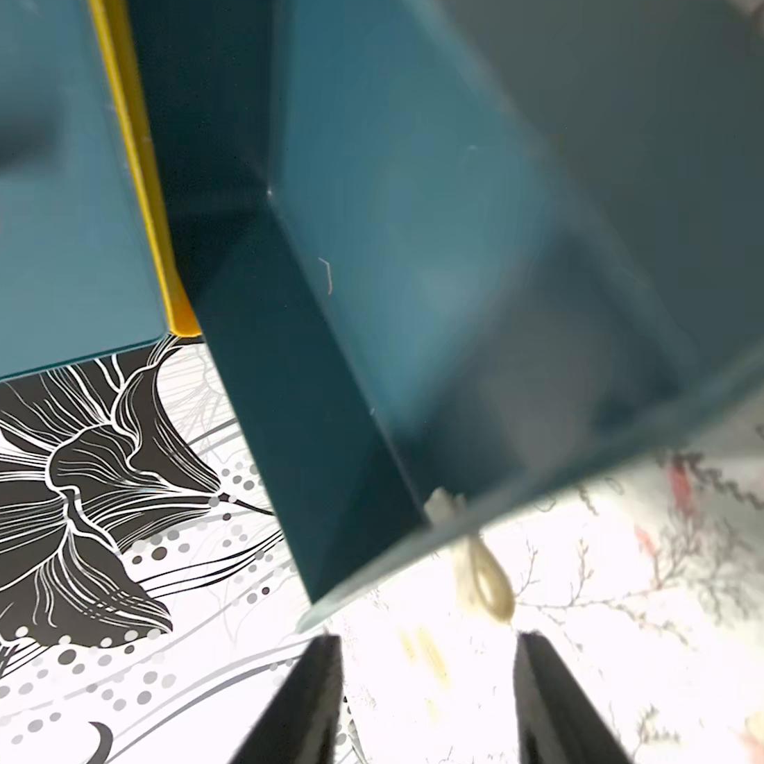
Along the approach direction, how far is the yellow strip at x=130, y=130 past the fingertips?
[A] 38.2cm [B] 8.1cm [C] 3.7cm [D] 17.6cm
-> B
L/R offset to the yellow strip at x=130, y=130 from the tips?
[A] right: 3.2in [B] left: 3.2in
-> B
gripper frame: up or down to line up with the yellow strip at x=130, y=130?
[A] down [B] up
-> B
